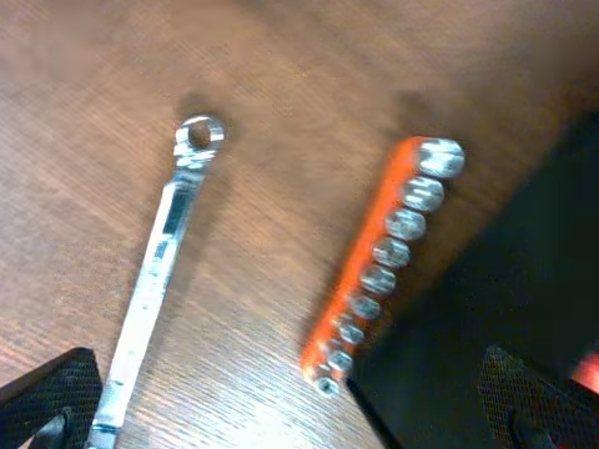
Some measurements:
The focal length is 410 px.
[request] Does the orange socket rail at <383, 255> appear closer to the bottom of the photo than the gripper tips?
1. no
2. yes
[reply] 1
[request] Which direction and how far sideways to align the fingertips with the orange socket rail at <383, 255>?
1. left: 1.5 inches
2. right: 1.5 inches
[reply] 2
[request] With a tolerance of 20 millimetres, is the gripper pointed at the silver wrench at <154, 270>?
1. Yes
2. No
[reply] 2
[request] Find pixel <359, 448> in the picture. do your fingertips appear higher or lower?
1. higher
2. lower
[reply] 1
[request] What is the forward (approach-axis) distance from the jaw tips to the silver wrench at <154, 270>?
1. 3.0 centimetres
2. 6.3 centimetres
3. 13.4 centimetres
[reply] 2
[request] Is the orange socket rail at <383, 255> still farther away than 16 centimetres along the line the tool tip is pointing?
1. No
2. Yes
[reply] 1
